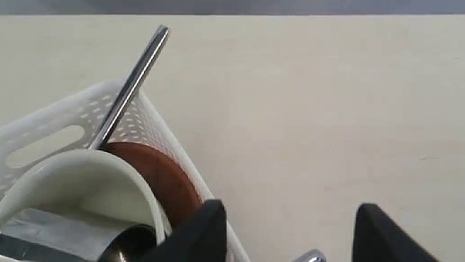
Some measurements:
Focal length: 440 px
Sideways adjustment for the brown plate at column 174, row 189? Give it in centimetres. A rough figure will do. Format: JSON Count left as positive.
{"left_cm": 7}
